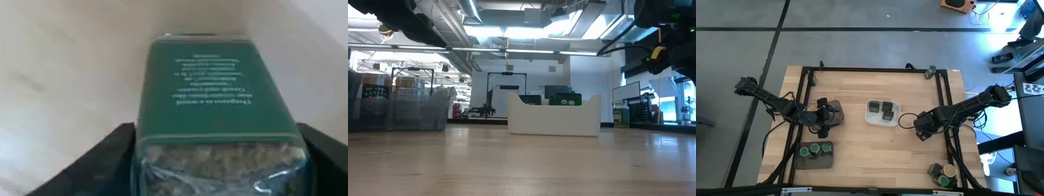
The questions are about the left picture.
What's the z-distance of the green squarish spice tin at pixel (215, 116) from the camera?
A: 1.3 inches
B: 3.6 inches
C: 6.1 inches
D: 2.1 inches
B
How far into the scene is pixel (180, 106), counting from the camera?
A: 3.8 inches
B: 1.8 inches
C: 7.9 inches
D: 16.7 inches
A
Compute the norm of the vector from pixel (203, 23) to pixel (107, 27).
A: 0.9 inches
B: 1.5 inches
B
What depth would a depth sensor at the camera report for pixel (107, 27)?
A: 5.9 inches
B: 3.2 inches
A
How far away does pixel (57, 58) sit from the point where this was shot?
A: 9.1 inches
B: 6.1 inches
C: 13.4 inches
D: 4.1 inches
B
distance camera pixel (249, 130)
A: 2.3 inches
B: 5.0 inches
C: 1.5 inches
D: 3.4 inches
D
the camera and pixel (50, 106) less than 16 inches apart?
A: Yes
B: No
A
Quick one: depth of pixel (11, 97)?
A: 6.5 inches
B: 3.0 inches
A
